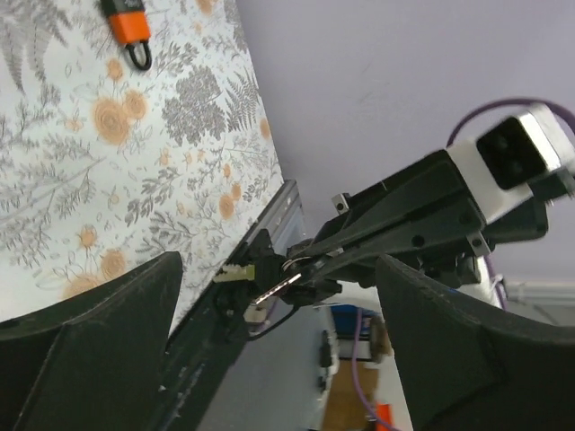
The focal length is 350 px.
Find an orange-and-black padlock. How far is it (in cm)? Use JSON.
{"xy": [128, 23], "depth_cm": 35.0}
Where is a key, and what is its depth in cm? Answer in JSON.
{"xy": [276, 290], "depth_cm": 21.8}
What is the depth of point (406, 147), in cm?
67.6
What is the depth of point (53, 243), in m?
0.29
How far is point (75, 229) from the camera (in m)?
0.31
